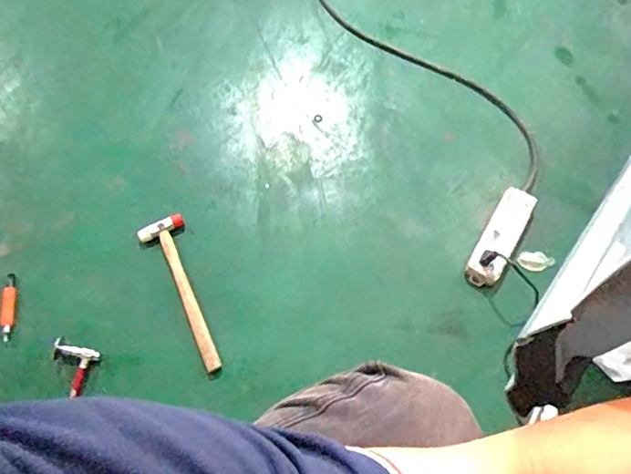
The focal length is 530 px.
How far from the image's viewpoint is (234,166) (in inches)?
37.14

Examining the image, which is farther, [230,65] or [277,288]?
[230,65]

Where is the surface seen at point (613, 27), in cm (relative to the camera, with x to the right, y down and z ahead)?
(59.1, -41.6, 105.3)

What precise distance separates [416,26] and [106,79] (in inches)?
24.70

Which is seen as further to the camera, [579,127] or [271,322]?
[579,127]

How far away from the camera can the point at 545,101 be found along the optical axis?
0.993 meters

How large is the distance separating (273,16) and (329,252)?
50.7 cm

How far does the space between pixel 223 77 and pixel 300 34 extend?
17.6 cm

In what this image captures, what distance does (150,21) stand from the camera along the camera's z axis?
1042 millimetres

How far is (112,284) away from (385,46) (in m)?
0.665

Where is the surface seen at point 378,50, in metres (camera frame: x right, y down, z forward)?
(0.122, -0.359, 1.020)

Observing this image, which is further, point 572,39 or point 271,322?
point 572,39

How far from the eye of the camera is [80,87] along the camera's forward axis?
1031mm

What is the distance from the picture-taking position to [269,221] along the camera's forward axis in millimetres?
908

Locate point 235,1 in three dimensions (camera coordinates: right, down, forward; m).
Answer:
(-0.171, -0.504, 1.134)

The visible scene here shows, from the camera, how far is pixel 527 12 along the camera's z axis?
3.495ft

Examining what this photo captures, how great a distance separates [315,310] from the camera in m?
0.876

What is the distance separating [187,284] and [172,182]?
20.4cm

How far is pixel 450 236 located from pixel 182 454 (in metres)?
0.758

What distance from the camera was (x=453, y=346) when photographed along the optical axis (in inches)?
32.93

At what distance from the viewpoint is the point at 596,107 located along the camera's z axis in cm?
98.4
